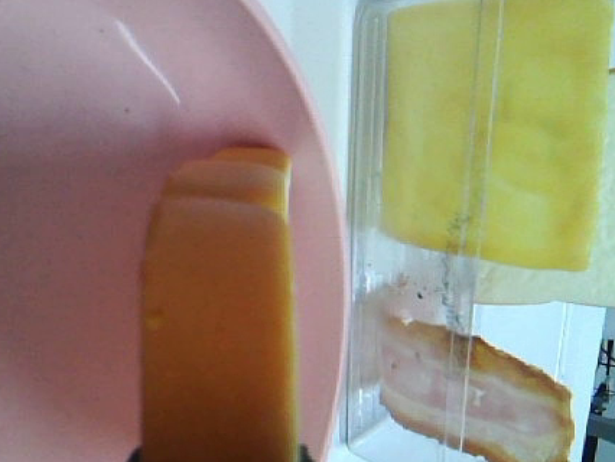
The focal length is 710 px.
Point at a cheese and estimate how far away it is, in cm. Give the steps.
Position in the image: (534, 185)
Edges: (385, 125), (602, 132)
Size in pixels = sqrt((602 - 385)**2 + (132 - 125)**2) = 217 px
Physical size ~ 7.1 cm
Depth = focal length * physical size / size in pixels = 710 * 7.1 / 217 = 23.2 cm
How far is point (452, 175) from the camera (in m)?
0.23
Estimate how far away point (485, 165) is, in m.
0.23
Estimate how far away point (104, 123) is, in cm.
16.7
